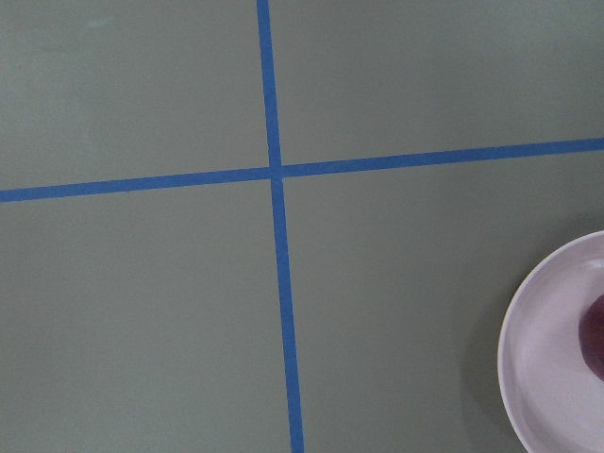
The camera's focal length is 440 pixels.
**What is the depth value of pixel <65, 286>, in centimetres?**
35.6 centimetres

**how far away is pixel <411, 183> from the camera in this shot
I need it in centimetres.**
35.2 centimetres

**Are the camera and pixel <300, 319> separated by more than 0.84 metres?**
no

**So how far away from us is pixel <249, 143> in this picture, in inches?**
14.1 inches

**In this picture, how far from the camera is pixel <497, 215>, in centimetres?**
34.8 centimetres

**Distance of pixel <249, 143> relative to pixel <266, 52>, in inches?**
3.1 inches

